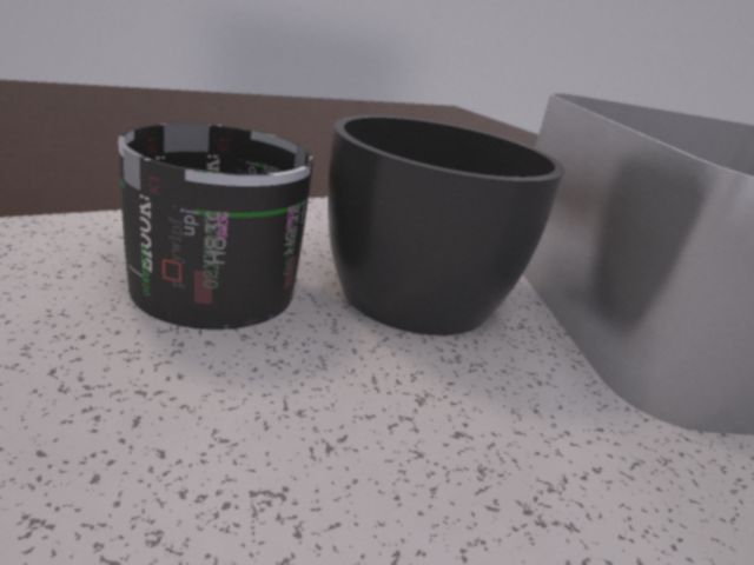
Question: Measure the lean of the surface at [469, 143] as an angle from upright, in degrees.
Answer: 0°.

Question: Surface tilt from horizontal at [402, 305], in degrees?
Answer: 71°.

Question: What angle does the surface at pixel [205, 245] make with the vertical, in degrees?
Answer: 1°.

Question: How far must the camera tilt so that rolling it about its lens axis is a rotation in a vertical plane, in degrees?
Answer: 26°.

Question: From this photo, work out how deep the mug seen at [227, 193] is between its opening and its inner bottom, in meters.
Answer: 0.073m.

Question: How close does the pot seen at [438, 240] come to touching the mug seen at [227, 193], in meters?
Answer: 0.010m.

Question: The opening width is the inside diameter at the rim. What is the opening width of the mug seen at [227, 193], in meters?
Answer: 0.088m.

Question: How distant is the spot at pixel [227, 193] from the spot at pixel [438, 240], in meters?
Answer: 0.098m.

